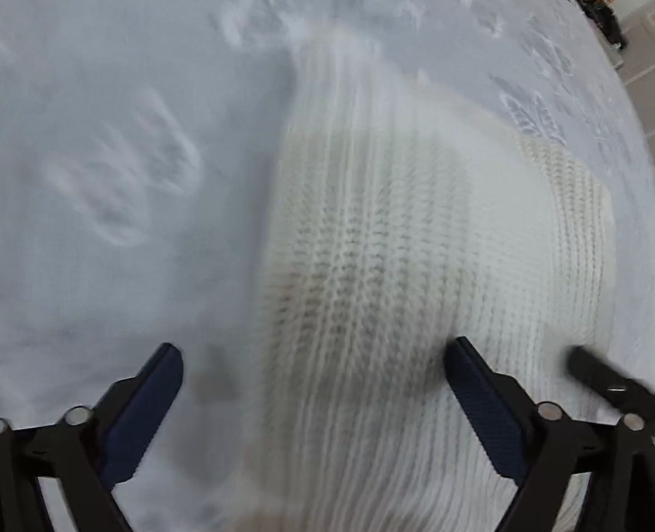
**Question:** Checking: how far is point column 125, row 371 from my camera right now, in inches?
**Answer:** 5.0 in

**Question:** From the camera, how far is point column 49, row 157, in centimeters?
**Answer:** 12.4 cm

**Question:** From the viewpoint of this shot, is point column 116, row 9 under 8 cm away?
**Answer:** no

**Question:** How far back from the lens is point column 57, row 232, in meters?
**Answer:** 0.123 m

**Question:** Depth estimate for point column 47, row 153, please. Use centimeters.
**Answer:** 12.4 cm

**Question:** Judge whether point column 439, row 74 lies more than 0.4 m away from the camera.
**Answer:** no

